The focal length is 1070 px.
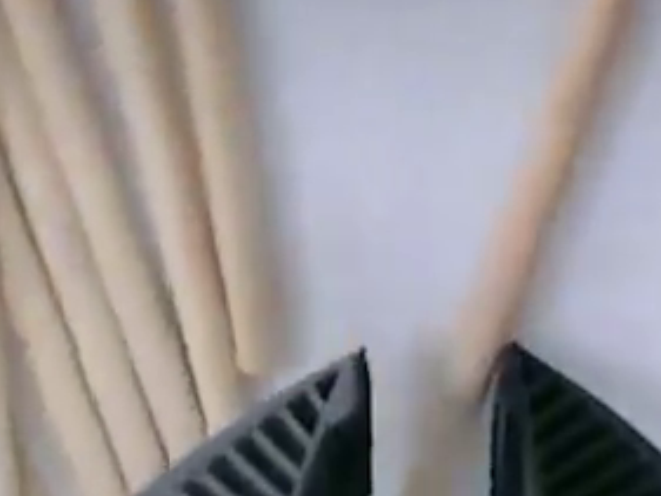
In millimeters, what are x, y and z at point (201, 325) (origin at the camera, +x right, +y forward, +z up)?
(-18, 149, -11)

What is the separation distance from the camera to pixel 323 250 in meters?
0.142

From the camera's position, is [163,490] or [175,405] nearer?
[163,490]

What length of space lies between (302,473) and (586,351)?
0.146 ft

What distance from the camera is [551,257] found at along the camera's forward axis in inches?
5.25

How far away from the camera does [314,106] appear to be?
133 millimetres

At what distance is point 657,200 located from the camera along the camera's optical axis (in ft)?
0.414

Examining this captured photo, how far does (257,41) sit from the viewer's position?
130 millimetres

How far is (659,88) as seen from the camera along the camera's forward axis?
12.1 cm

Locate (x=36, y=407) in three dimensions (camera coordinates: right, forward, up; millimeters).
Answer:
(-43, 163, -23)

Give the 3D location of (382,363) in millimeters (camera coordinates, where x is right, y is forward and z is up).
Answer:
(7, 147, -16)

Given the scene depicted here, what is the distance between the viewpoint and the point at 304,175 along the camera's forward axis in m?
0.137

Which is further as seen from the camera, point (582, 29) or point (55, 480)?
point (55, 480)

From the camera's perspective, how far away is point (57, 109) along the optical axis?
0.138 metres

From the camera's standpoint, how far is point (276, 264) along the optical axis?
144mm

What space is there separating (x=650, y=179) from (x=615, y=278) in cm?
1.4

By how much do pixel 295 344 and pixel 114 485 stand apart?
0.126ft

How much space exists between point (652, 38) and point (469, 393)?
55mm

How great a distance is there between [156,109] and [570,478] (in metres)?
0.067

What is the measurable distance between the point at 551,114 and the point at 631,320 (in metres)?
0.029
